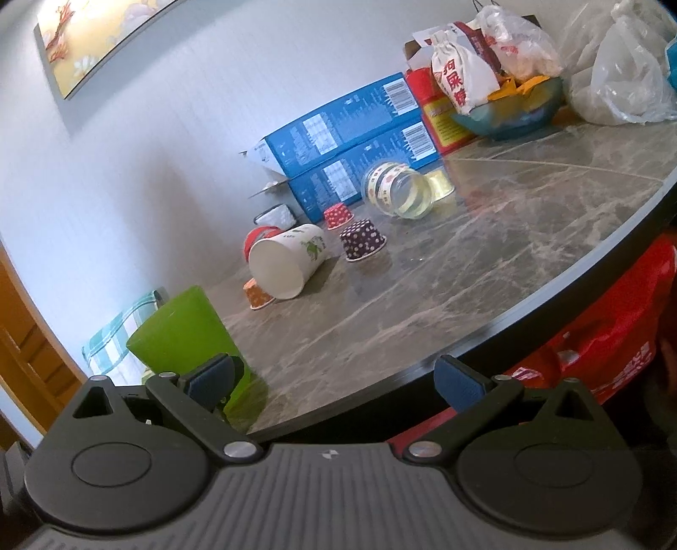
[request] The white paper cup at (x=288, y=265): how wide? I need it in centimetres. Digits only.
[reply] 8.9
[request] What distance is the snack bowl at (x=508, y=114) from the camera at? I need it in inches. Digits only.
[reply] 15.7
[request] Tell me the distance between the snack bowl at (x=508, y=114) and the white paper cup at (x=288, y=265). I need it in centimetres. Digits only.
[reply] 41.9
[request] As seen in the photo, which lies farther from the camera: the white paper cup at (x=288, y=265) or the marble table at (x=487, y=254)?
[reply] white paper cup
